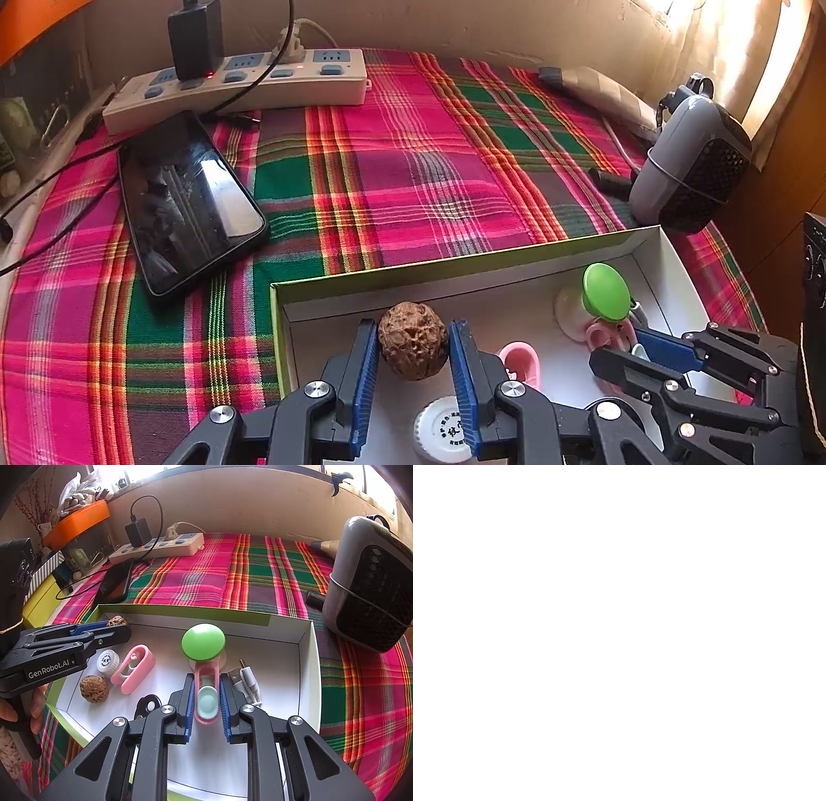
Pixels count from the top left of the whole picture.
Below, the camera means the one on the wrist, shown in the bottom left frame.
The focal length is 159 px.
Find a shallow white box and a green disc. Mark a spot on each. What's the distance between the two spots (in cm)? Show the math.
Shallow white box: at (305, 651), depth ≈ 11.4 cm
Green disc: at (203, 641), depth ≈ 11.8 cm
Gap in the image plane ≈ 8.7 cm
Depth gap = 11.8 - 11.4 = 0.4 cm
Straight-line distance = √(gap in the image plane² + depth gap²) = √(8.7² + 0.4²) = 8.7 cm
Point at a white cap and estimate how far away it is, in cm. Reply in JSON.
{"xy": [108, 662], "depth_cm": 13.5}
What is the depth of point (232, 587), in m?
0.202
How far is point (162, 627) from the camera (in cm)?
17.3
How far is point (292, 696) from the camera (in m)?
0.111
